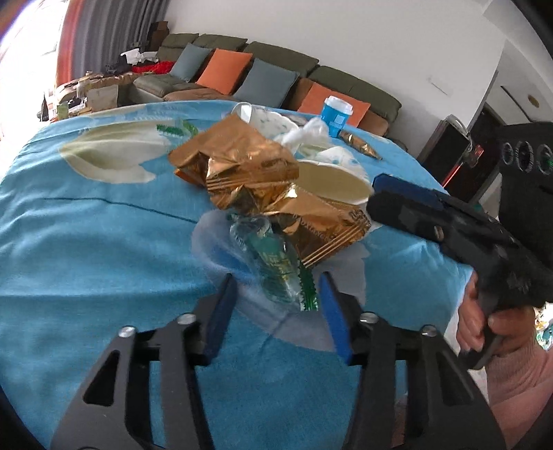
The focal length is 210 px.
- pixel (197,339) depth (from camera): 6.7 cm
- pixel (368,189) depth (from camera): 14.2 cm
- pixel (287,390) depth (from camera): 9.2 cm
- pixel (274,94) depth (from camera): 129.8 cm
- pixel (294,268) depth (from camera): 11.8 cm
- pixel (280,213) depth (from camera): 11.7 cm
